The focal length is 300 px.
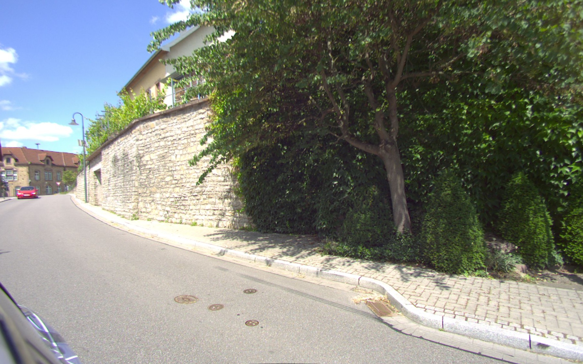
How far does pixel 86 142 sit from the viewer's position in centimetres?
2326

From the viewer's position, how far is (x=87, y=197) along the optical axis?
24887mm

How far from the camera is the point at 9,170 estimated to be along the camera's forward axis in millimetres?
75927

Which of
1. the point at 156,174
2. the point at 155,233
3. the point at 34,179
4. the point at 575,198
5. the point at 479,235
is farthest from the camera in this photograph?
the point at 34,179

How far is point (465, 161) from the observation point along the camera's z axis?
241 inches

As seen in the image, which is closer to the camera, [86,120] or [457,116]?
[457,116]

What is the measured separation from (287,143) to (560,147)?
5506 mm

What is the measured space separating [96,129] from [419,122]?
75.1 ft

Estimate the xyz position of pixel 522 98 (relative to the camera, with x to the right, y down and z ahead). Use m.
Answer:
(4.39, -1.50, 5.65)

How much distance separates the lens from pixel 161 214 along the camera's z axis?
1124cm

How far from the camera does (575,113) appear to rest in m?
5.15

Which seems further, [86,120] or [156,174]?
[86,120]

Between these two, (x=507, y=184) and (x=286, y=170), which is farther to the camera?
(x=286, y=170)

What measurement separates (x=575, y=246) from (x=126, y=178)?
14.4 m

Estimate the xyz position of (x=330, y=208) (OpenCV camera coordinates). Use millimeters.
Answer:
(933, 585, 6501)

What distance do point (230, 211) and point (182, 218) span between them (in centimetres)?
242

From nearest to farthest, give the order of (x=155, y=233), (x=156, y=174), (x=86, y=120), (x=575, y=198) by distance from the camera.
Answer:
1. (x=575, y=198)
2. (x=155, y=233)
3. (x=156, y=174)
4. (x=86, y=120)

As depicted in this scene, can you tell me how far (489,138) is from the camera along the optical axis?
587cm

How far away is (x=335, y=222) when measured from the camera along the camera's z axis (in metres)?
6.43

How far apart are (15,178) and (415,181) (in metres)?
100

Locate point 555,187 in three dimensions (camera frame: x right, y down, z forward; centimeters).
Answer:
(474, 11, 534)

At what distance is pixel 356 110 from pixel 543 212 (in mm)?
3787

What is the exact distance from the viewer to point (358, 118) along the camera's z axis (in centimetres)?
676
